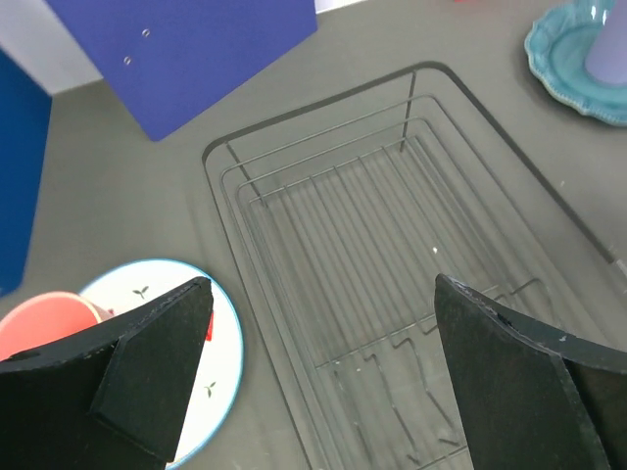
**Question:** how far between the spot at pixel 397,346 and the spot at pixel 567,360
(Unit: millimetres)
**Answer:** Around 317 millimetres

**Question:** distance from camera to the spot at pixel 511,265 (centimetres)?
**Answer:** Around 39.6 centimetres

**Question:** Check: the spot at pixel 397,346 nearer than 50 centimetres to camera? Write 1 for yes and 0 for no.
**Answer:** 1

